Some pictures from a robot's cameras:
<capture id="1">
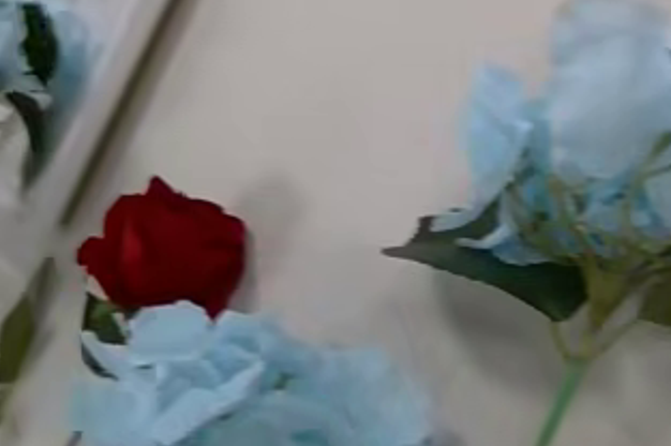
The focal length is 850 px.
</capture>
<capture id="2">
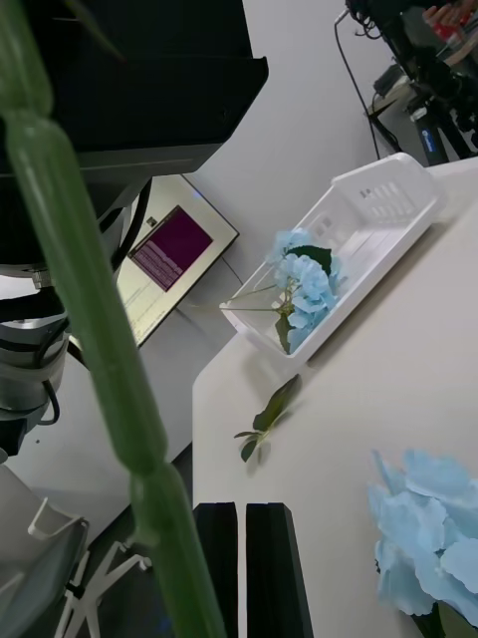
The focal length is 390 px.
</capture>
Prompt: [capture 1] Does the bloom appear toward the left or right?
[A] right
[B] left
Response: B

